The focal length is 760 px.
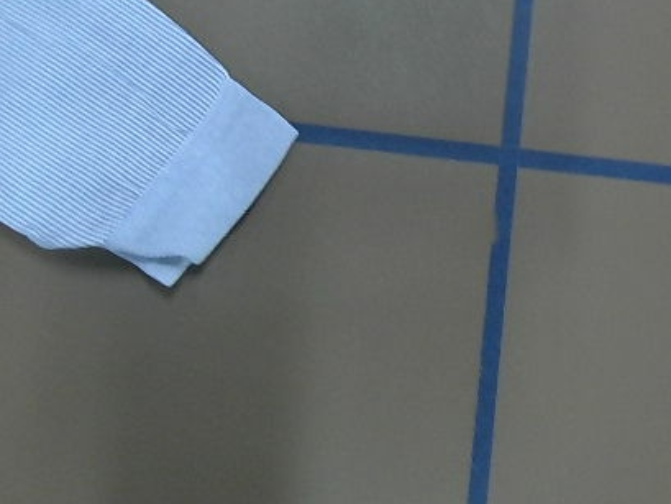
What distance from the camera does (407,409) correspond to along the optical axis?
37.6cm

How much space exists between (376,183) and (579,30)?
135 millimetres

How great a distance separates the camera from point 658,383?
373mm

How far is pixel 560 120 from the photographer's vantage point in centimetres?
38.8

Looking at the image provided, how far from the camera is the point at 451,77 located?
0.393 metres

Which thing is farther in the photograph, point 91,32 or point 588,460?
point 91,32

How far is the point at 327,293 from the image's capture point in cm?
38.4

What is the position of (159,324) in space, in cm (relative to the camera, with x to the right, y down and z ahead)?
(-8.7, 3.6, 38.5)

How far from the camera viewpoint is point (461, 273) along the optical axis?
382 millimetres

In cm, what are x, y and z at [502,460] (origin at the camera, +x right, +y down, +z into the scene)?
(8.3, 10.4, 37.2)

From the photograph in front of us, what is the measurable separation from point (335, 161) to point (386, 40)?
0.227ft

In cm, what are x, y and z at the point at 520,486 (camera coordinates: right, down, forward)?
(9.2, 11.7, 37.0)

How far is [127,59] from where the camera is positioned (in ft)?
1.314

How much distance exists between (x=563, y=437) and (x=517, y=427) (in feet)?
0.078

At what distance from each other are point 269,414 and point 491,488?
0.381ft

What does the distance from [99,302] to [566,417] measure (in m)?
0.241

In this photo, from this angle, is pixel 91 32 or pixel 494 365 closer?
pixel 494 365

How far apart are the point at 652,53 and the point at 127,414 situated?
0.326 meters

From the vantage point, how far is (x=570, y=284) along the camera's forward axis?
38.0 centimetres

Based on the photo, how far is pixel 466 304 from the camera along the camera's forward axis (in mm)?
380
